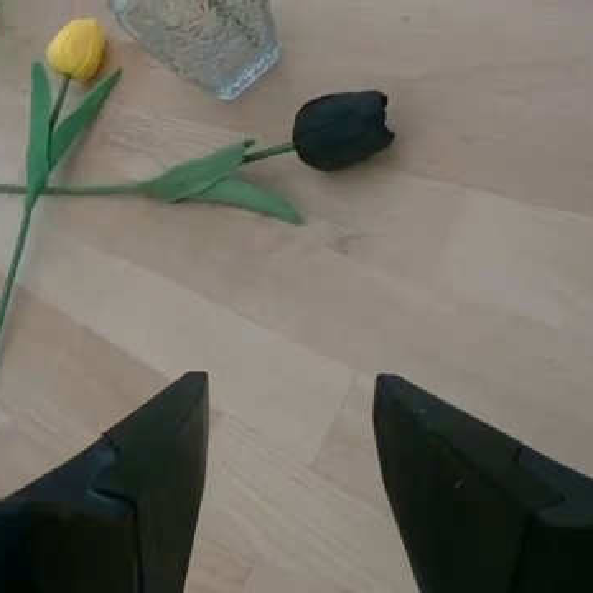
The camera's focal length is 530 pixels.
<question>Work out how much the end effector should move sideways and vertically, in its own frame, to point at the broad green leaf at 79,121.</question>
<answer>Move 4.9 in left and 1.7 in up.</answer>
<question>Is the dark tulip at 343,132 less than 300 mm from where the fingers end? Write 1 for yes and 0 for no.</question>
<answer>1</answer>
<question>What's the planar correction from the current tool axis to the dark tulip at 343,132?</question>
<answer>It's 1.3 in right and 1.6 in up in the gripper's frame.</answer>
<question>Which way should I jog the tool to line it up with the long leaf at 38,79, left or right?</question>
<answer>Left!</answer>
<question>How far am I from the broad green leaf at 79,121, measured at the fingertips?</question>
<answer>12.5 in from the fingertips.</answer>
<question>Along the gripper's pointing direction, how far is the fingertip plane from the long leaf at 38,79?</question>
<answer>11.8 in in the pointing direction.</answer>
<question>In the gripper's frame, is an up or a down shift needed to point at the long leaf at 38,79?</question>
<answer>To aim directly at the long leaf at 38,79, the end effector must shift, in its own frame, up.</answer>
